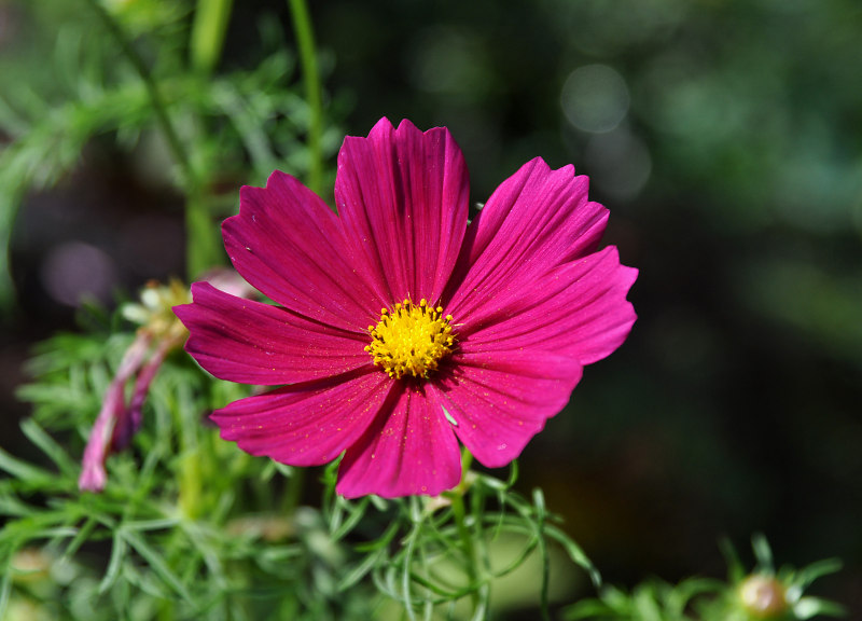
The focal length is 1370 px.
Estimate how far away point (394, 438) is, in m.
0.207
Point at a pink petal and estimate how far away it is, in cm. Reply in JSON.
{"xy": [264, 341], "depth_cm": 21.8}
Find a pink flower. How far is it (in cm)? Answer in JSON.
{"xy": [407, 313], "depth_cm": 23.2}
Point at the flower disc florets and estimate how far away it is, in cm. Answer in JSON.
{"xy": [411, 339], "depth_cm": 22.4}
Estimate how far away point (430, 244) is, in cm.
22.7
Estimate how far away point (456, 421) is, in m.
0.210
